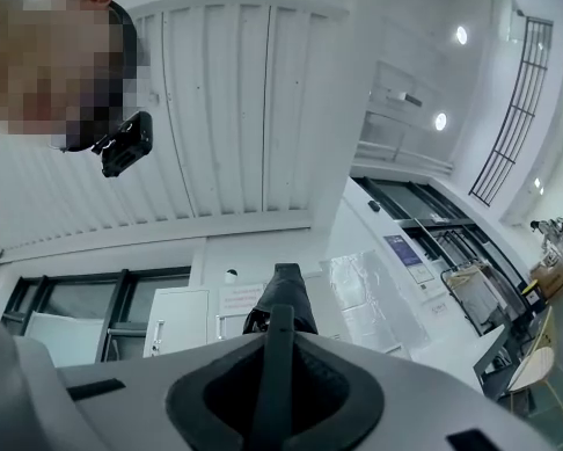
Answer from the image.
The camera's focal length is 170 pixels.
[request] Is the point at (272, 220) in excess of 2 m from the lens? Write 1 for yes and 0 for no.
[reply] 0
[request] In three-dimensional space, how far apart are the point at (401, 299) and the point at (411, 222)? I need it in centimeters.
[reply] 228.8 cm
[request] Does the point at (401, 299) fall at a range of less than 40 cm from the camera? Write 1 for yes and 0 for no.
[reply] 0
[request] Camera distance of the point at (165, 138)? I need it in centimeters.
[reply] 117.4 cm
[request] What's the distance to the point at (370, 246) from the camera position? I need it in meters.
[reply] 1.672 m
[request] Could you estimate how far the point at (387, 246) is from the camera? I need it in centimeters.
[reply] 168.6 cm
